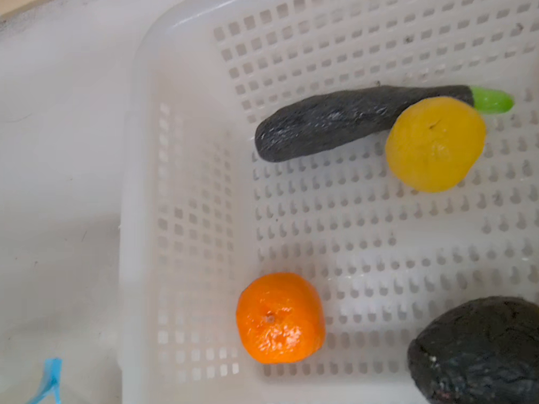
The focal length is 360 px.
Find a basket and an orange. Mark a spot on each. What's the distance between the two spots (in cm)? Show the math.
Basket: at (158, 218), depth ~ 21.0 cm
Orange: at (281, 317), depth ~ 22.1 cm
Difference across the image ~ 9.2 cm
Depth difference = 22.1 - 21.0 = 1.1 cm
Distance = sqrt(difference across the image**2 + depth difference**2) = sqrt(9.2**2 + 1.1**2) = 9.3 cm
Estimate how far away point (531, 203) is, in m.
0.23
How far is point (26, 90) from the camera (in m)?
0.42
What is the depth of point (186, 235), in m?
0.23
